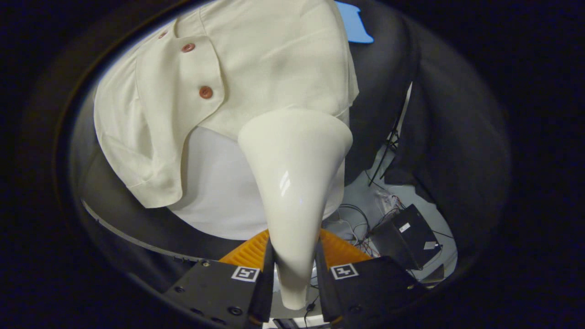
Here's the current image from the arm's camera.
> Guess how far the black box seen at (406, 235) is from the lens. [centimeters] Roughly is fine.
48 cm
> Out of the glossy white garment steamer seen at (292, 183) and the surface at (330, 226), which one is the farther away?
The surface at (330, 226)
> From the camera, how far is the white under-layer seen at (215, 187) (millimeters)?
218 mm
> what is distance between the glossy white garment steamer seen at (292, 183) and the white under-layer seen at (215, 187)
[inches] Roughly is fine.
7 in
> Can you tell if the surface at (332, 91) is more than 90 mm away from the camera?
Yes
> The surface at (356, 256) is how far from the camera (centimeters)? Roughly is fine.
8 cm
